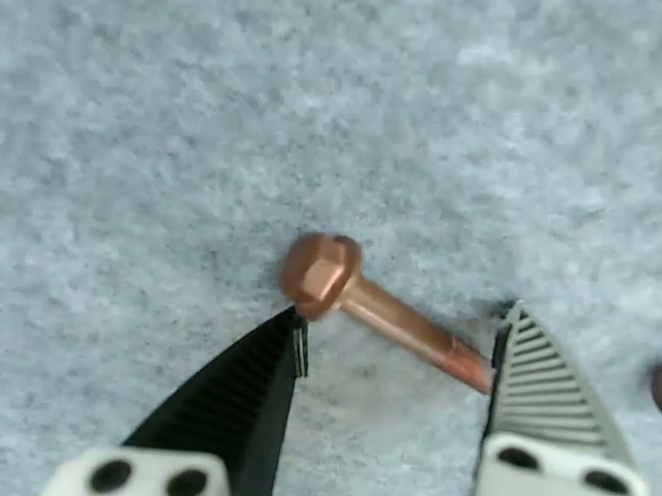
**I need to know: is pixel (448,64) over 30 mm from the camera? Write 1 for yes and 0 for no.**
1

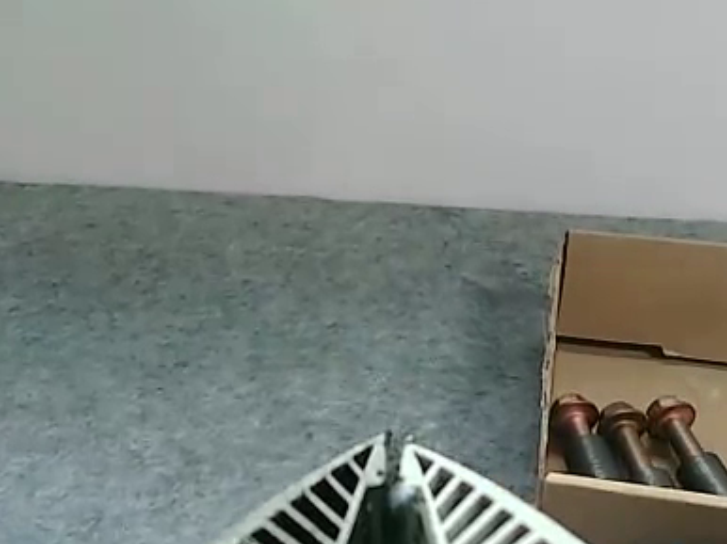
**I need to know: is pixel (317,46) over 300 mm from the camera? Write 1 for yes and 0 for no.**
1

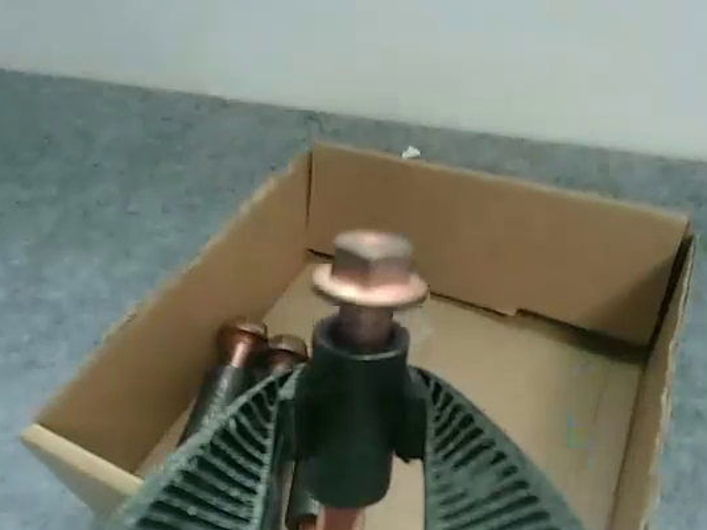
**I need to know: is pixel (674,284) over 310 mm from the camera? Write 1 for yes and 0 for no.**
0

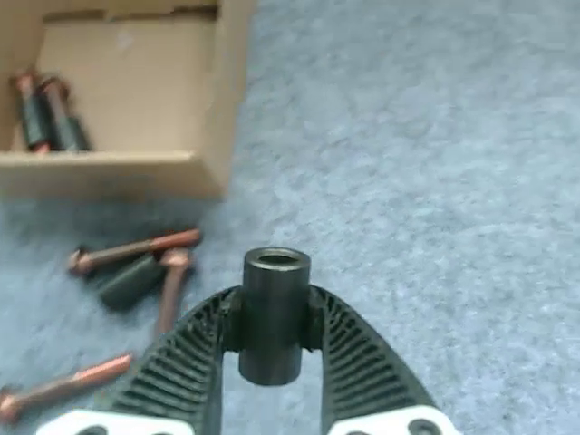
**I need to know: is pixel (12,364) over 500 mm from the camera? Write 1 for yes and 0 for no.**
0

